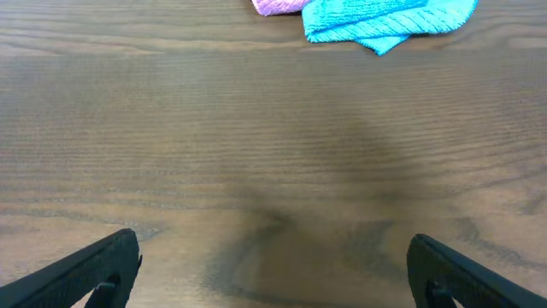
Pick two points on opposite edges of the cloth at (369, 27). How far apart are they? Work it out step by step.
Actual span ≈ 15.9 cm
Opposite edges: (304, 27), (458, 27)
Span in the image = 458 − 304 = 154 px
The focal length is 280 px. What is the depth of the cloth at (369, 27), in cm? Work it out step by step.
Distance from the camera = focal length × actual span / span in the image = 280 × 15.9 / 154 = 28.9 cm
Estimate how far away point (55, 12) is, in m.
0.312
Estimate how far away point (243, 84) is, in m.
0.261
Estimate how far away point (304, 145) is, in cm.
22.7
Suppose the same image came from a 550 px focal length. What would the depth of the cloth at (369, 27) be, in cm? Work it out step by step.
Distance from the camera = focal length × actual span / span in the image = 550 × 15.9 / 154 = 56.8 cm
